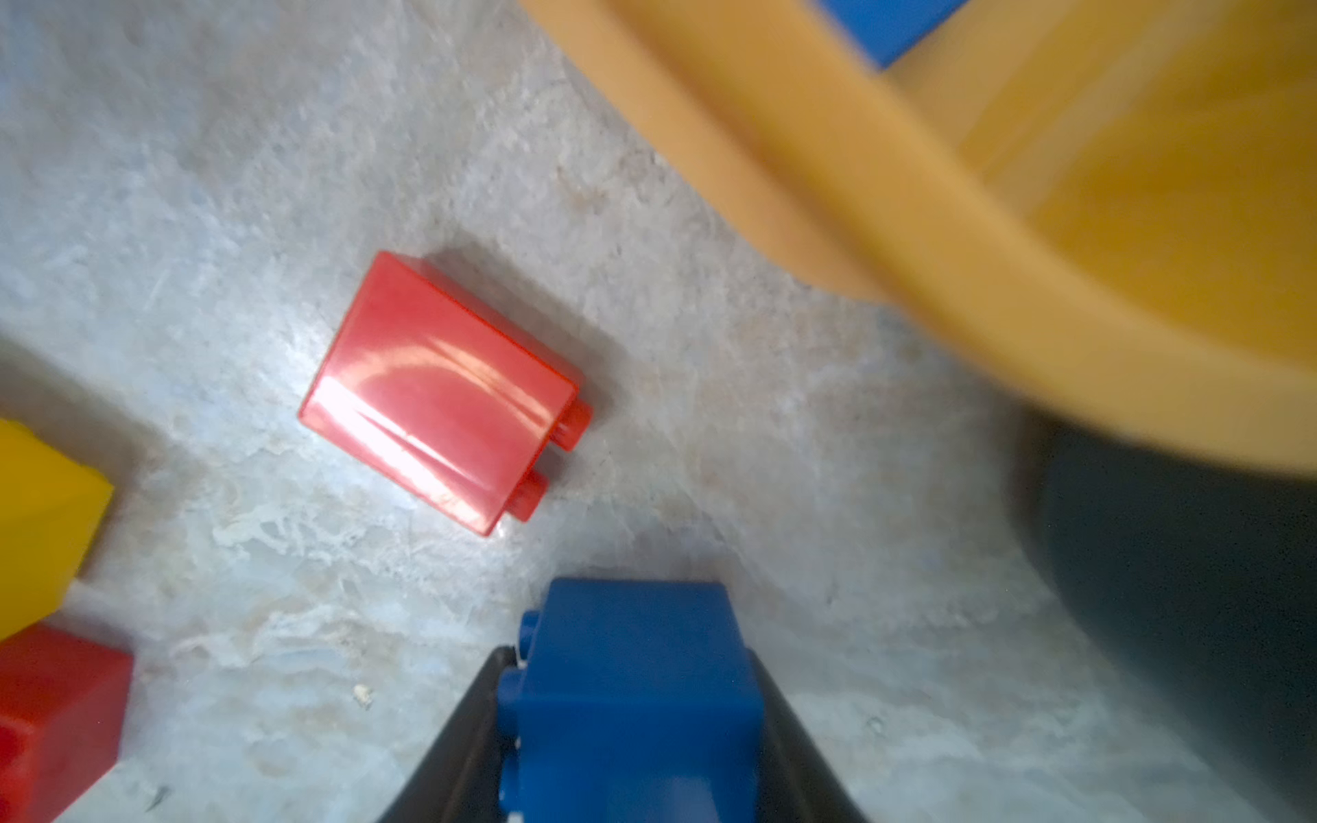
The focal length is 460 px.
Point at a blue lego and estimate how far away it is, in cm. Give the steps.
Location: (633, 701)
Edge pixels: (498, 700), (763, 700)
Size in pixels = 763 − 498 = 265 px
Real size ≈ 4.2 cm
Depth = focal length × real size / size in pixels = 460 × 4.2 / 265 = 7.3 cm
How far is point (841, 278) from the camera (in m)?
0.083
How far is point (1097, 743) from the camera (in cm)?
11.1
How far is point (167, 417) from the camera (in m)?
0.095
